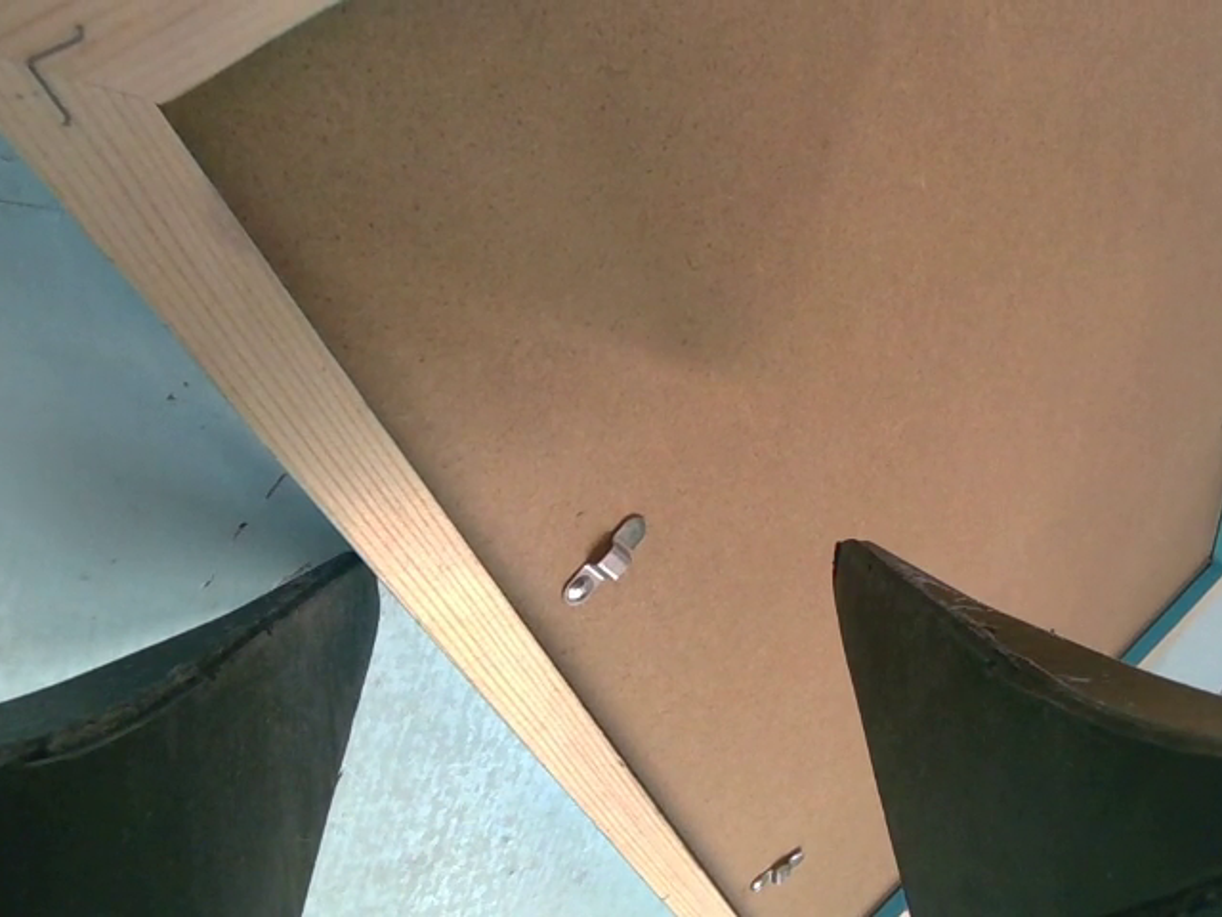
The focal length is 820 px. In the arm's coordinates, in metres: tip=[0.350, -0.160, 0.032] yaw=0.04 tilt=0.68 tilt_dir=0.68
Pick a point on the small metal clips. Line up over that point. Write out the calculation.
Small metal clips: at (610, 562)
Spot straight below the gripper: (540, 510)
Gap right in the image ≈ 0.016 m
Gap up in the image ≈ -0.019 m
Image right, in the arm's axes = (cos(yaw), sin(yaw)) = (cos(0.04), sin(0.04)) = (0.999, 0.040)
Image up, in the arm's axes = (-sin(yaw), cos(yaw)) = (-0.040, 0.999)
Move = gap right × image right + gap up × image up = 0.016 × (0.999, 0.040) + (-0.019) × (-0.040, 0.999) = (0.017, -0.018) m
Target = tip + move = (0.350, -0.160) + (0.017, -0.018) = (0.367, -0.178) m
Distance to move = √(0.017² + (-0.018)²) = 0.025 m
Lined up to begin with (within 0.02 m)? 0.025 ≥ 0.02, so no
